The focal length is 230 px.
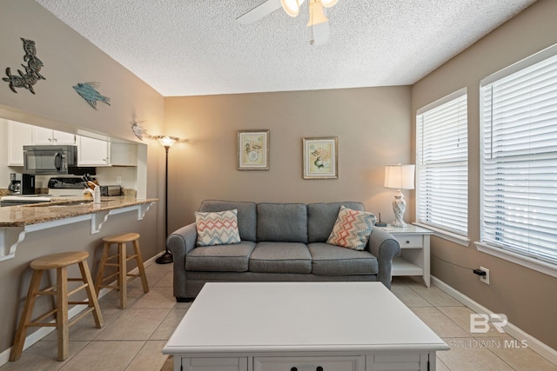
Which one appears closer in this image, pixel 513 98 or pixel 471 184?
pixel 513 98

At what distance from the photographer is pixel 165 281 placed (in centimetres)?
272

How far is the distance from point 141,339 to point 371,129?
11.2 ft

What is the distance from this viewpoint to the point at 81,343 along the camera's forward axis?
169 cm

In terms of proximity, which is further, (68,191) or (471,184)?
(68,191)

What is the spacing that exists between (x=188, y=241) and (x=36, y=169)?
2590 mm

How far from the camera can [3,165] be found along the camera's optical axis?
3227 millimetres

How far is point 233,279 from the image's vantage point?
2244 millimetres

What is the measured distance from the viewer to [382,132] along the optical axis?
3.18 meters

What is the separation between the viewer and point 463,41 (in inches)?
83.4

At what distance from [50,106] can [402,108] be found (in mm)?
3821

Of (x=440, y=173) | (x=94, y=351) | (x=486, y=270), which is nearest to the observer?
(x=94, y=351)

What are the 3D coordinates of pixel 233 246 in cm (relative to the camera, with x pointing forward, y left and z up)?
(248, 49, -67)

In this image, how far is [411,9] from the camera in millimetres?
1735

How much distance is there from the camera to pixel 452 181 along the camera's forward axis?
2.46 meters

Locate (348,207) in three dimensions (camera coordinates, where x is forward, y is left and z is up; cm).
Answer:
(288, -90, -28)

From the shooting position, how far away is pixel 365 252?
2373 millimetres

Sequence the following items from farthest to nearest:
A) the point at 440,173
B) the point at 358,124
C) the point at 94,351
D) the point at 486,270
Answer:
1. the point at 358,124
2. the point at 440,173
3. the point at 486,270
4. the point at 94,351

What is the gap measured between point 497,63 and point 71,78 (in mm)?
3696

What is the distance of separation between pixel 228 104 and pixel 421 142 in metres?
2.73

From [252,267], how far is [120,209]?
1.60 m

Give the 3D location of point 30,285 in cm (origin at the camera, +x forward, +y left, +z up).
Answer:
(158, 174, -70)

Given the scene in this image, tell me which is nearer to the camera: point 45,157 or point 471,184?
point 471,184
